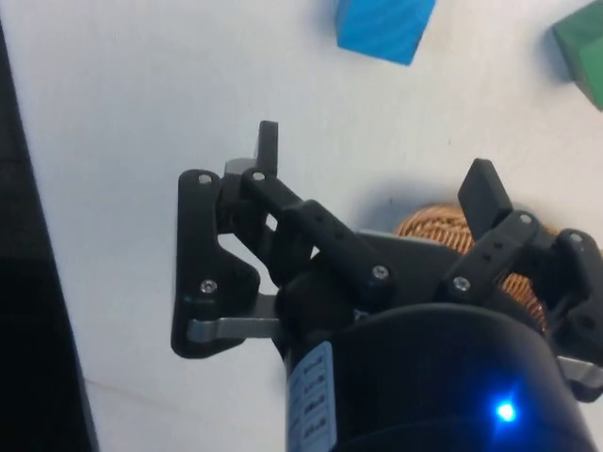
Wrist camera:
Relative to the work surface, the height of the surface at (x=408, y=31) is two inches.
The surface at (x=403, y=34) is two inches above the work surface.
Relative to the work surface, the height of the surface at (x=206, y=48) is zero inches.
